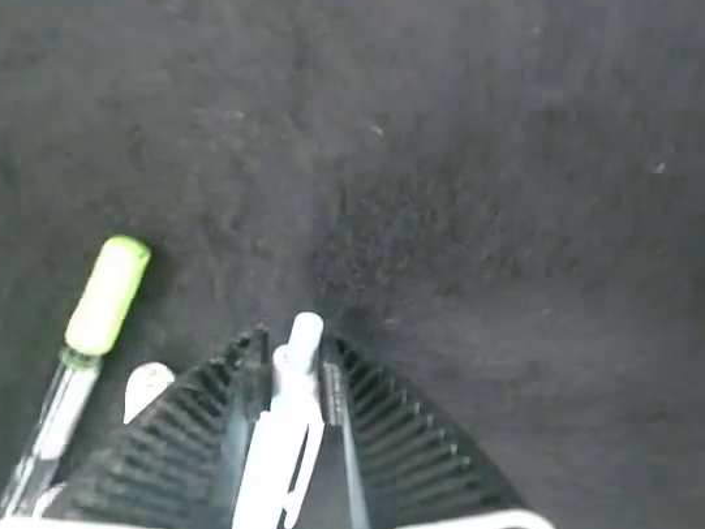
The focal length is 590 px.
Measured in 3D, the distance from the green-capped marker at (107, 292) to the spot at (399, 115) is 7.2 cm.
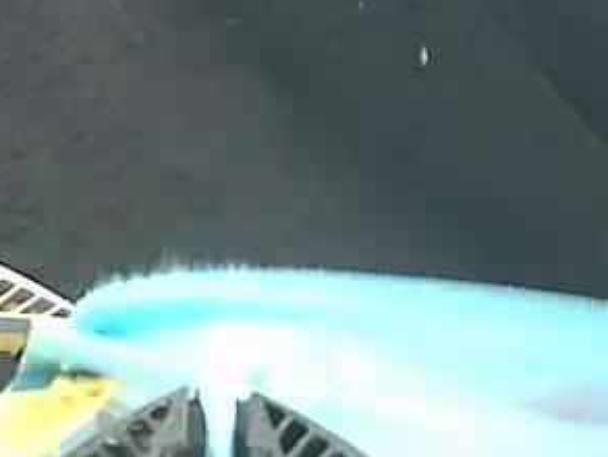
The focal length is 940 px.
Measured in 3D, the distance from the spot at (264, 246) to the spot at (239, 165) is 4.1 cm.
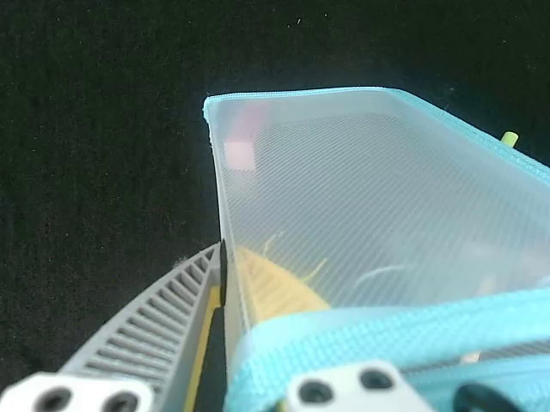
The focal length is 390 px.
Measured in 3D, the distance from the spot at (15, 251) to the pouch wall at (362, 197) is 20.5 cm.
